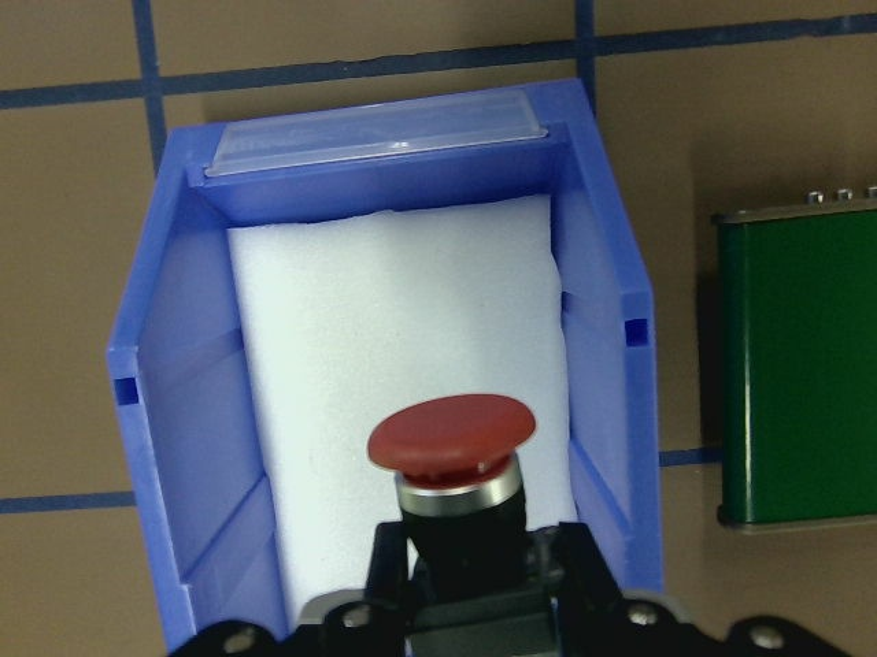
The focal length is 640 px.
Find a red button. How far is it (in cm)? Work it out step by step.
Location: (446, 441)
Edges: (368, 453), (534, 429)
Span in pixels = √((534 - 368)² + (453 - 429)²) = 168 px
Actual span ≈ 4.0 cm
Depth = focal length × actual span / span in pixels = 640 × 4.0 / 168 = 15.2 cm
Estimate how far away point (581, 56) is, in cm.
34.8
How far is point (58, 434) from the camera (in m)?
0.385
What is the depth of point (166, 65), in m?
0.349
